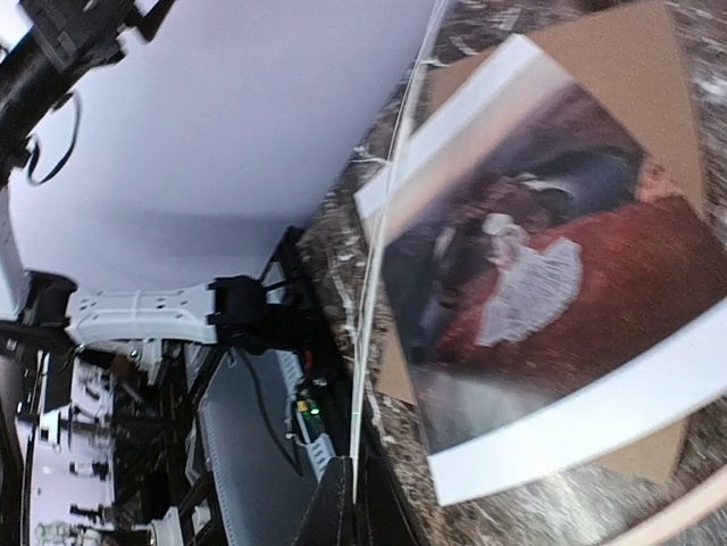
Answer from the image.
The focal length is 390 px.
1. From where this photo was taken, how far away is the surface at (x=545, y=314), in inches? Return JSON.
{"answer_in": 11.1}
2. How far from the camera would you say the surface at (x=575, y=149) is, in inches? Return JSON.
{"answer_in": 11.2}
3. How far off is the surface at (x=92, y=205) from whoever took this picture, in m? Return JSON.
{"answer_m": 0.522}
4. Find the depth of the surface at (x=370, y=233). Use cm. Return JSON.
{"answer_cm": 49.1}
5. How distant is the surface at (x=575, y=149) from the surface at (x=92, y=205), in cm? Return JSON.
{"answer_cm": 65.2}
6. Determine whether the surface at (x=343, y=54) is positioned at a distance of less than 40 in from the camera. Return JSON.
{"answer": true}
